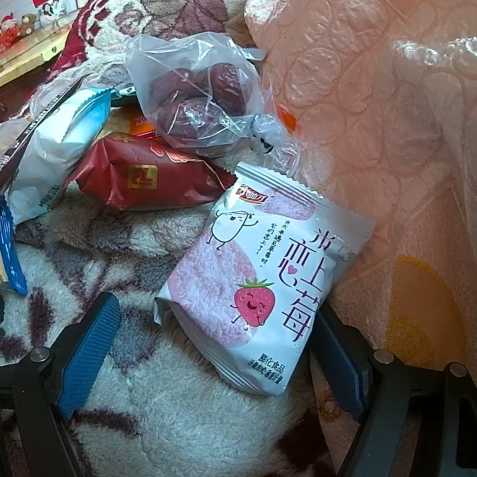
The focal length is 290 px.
Where would the red packet at pixel (144, 175) land, top or bottom, once the image is given a quarter-turn counterclockwise?
[a] top
[b] bottom
[b]
In this photo, which edge of the red packet at pixel (144, 175) faces toward the white-blue packet at pixel (60, 152): left or right?
[a] left
[b] right
[a]
Suppose a toss meant for the pink strawberry snack packet at pixel (251, 282) hit the white-blue packet at pixel (60, 152) instead. Did it go wide to the left or right of the target, as seen by the camera?
[a] right
[b] left
[b]
If a waterline drawn on the image rose steadily from its bottom edge, which of the pink strawberry snack packet at pixel (251, 282) or the red packet at pixel (144, 175) would it reach first?
[a] the red packet
[b] the pink strawberry snack packet
[b]
If the photo were rotated 90 degrees clockwise, which would be further right: the pink strawberry snack packet at pixel (251, 282) or the red packet at pixel (144, 175)?
[a] the pink strawberry snack packet
[b] the red packet
[b]
